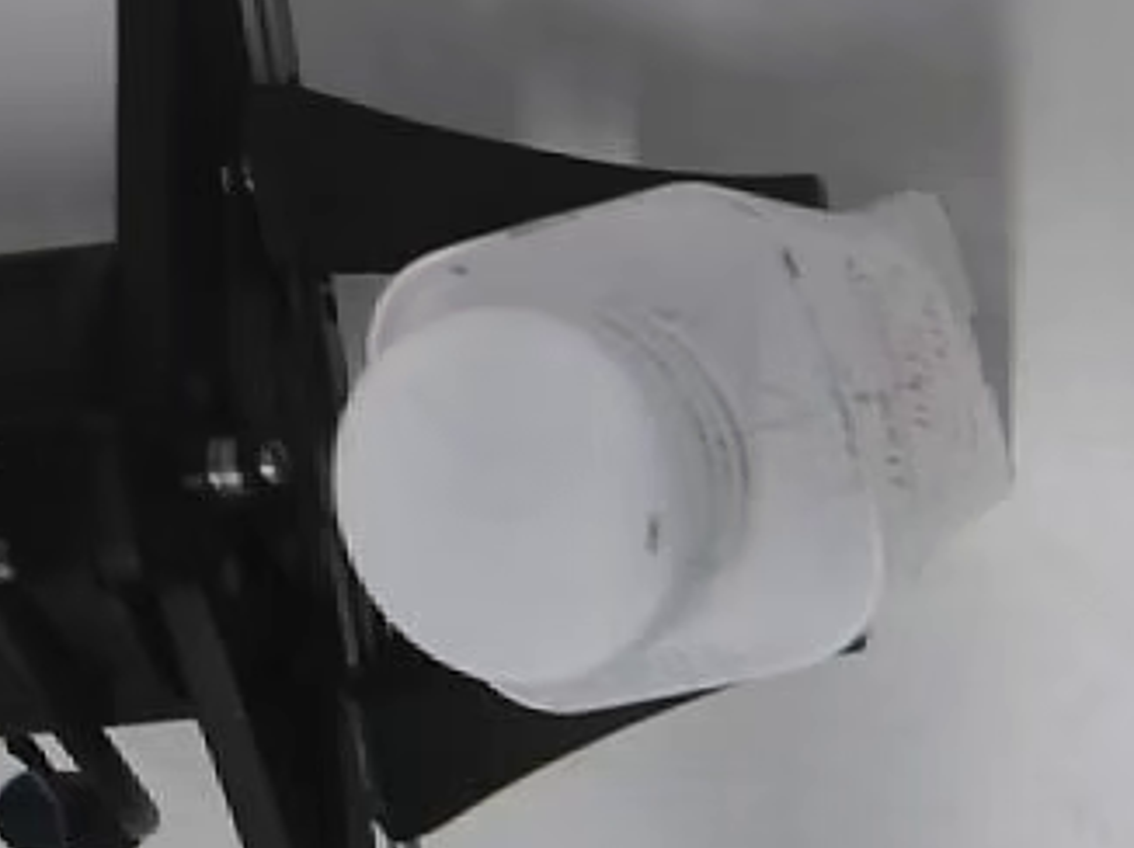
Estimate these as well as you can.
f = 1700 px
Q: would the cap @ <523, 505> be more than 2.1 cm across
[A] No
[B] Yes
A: B
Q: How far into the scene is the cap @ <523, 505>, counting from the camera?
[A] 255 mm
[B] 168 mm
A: B
